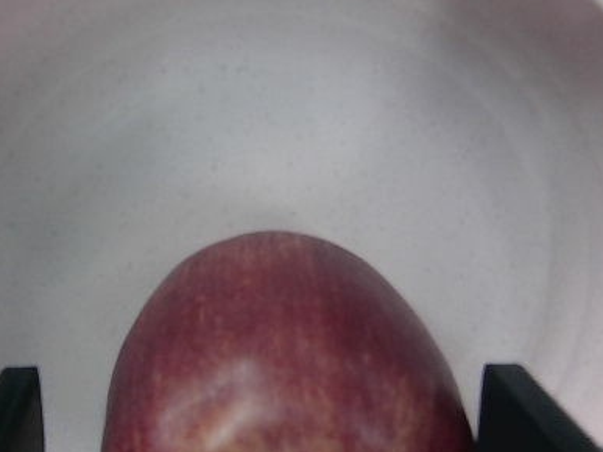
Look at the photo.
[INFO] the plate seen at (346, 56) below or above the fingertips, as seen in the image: above
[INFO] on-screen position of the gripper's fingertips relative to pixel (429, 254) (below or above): below
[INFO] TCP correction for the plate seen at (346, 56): 1.8 centimeters right and 7.1 centimeters up
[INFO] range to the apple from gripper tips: 4.7 centimeters
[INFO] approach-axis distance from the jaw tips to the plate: 1.2 centimeters
